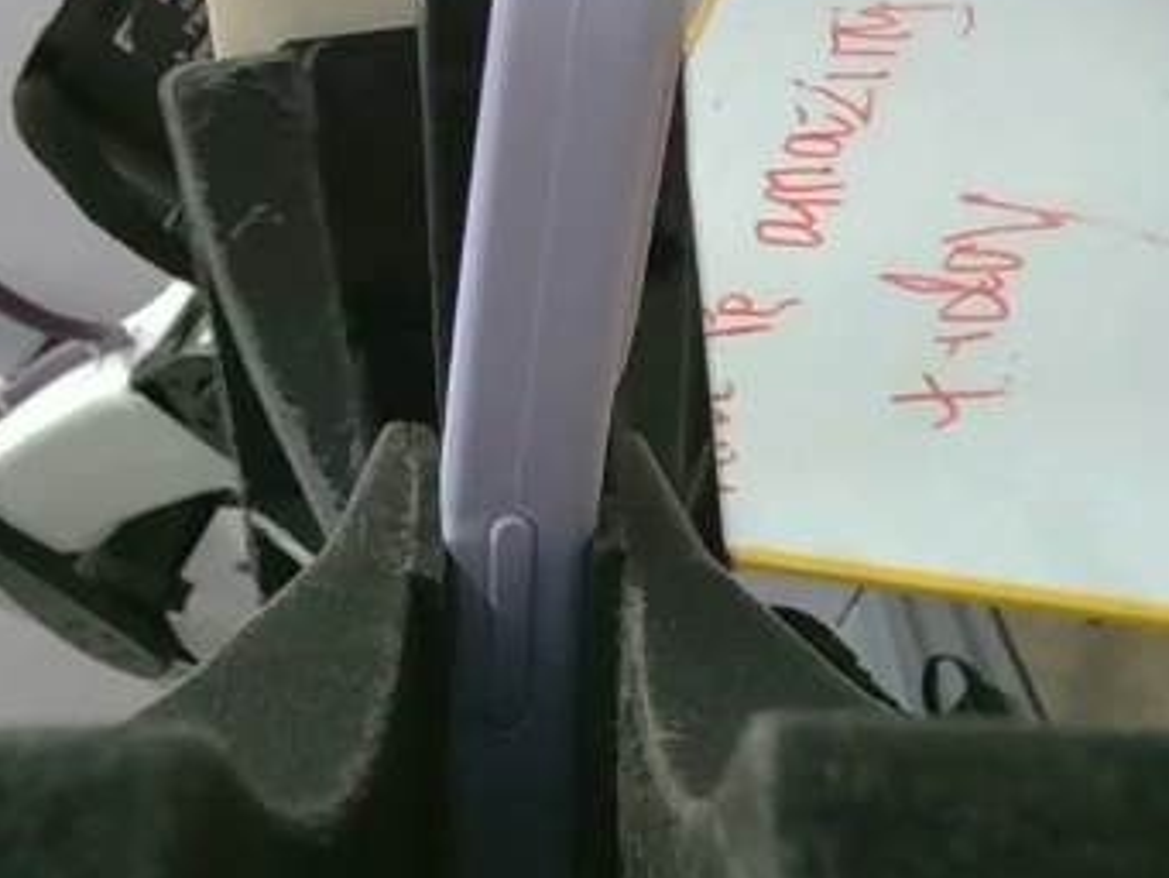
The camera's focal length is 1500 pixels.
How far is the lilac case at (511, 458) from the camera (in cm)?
10.4
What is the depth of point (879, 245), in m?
0.579
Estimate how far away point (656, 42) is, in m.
0.102
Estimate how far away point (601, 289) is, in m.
0.106
